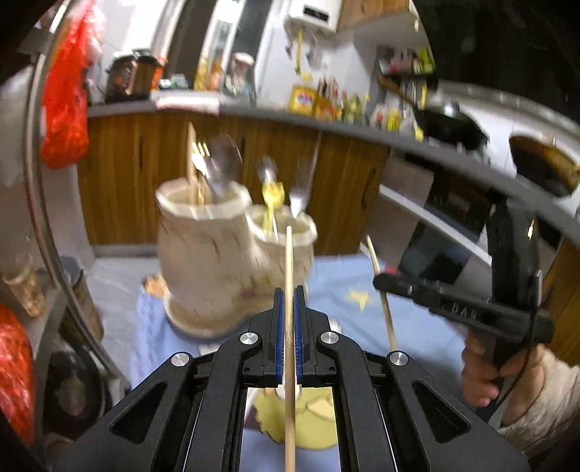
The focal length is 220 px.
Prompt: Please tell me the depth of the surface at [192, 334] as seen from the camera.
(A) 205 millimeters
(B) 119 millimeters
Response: (A) 205 millimeters

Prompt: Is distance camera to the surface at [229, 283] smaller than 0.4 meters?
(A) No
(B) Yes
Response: (B) Yes

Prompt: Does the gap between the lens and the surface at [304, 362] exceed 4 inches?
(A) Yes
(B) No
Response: (B) No

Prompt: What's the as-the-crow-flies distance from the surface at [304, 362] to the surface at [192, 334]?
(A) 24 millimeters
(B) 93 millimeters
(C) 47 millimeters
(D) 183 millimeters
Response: (D) 183 millimeters

